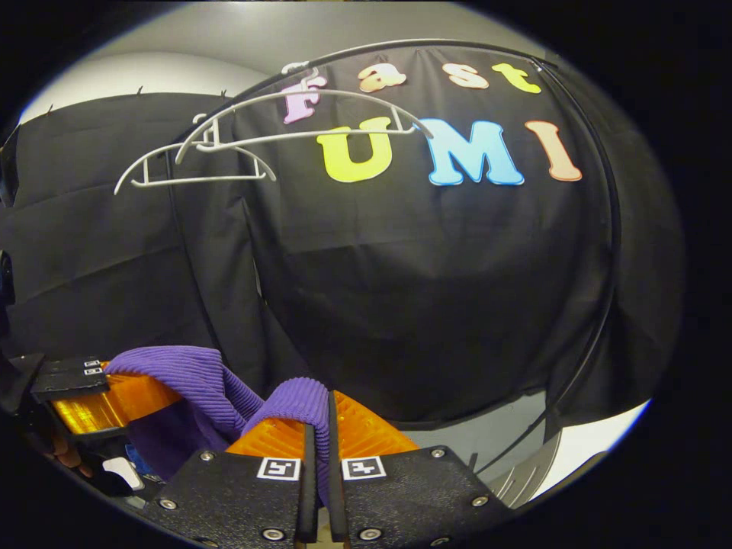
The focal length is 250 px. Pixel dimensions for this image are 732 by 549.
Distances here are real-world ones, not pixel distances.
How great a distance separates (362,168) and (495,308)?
25.57 inches

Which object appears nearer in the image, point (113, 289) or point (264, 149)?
point (113, 289)

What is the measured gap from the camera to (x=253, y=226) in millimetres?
873

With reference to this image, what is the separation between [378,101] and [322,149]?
1.933 ft

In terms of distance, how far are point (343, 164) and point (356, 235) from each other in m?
0.30

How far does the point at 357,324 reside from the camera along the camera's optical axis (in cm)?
74.2

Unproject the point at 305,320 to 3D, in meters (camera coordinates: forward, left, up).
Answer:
(0.813, 0.207, -0.183)

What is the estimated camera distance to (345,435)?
86 mm

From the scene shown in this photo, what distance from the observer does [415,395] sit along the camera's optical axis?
0.75m

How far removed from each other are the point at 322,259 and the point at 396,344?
1.256ft

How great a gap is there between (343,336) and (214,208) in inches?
28.58

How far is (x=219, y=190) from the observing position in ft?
2.62

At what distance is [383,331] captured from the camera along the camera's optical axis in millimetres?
725

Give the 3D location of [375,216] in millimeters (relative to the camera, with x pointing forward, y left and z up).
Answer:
(724, -33, 200)

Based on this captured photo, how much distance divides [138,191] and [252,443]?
86.2 centimetres

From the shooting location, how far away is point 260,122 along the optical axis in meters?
0.85

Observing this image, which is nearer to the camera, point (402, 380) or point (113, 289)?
point (113, 289)

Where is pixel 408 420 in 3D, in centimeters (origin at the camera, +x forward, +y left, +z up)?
(79.4, -19.9, -64.6)

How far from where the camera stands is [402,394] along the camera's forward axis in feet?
2.49

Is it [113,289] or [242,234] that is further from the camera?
[242,234]

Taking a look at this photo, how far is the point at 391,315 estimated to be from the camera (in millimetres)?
714
